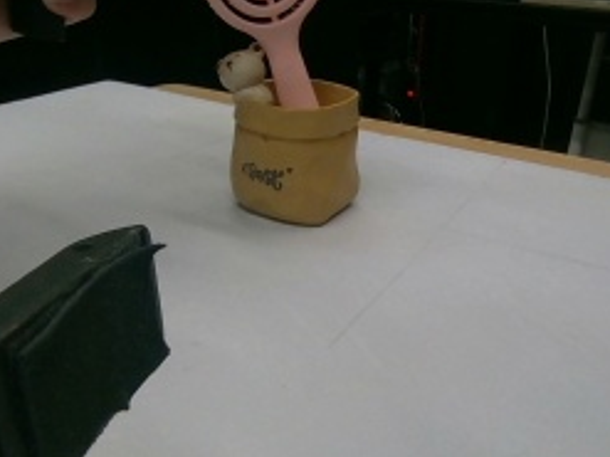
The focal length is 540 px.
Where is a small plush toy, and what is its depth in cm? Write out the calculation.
Location: (240, 65)
Opposite edges: (238, 52), (249, 100)
Span in the image = sqrt((249 - 238)^2 + (100 - 52)^2) = 49 px
Physical span: about 2.8 cm
Distance = focal length * physical span / span in the image = 540 * 2.8 / 49 = 30.9 cm
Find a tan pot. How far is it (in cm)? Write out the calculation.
Location: (292, 166)
Opposite edges: (233, 153), (354, 153)
Span in the image = 354 - 233 = 121 px
Physical span: about 7.6 cm
Distance = focal length * physical span / span in the image = 540 * 7.6 / 121 = 33.9 cm
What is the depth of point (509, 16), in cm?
111.9
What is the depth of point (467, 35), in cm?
176.5
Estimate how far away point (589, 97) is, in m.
1.585
